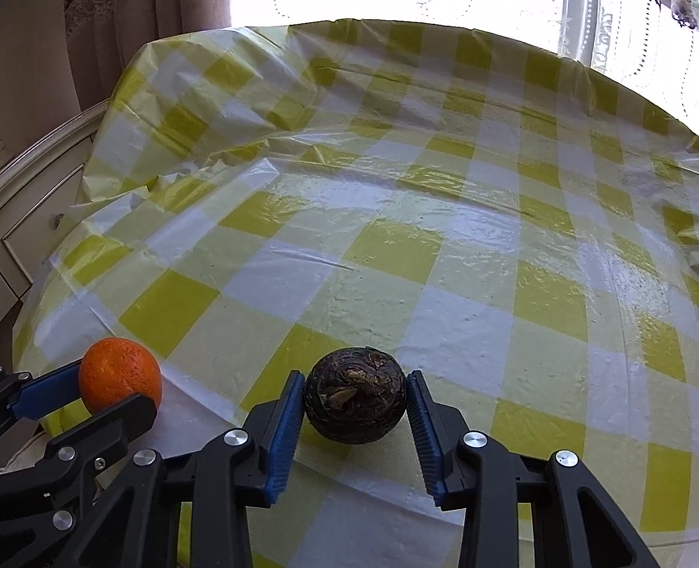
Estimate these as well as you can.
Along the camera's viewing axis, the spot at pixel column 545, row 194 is 10.7 in out.
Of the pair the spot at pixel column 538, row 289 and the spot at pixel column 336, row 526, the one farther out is the spot at pixel column 538, row 289.
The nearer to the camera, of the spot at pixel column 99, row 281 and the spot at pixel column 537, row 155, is the spot at pixel column 99, row 281.
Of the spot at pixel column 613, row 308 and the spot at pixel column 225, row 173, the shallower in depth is the spot at pixel column 613, row 308.
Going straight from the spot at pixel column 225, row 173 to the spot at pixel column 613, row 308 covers 14.5 in.
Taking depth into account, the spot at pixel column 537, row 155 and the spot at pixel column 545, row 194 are 3.9 in apart.
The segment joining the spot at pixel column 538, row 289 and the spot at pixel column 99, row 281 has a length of 12.3 in.
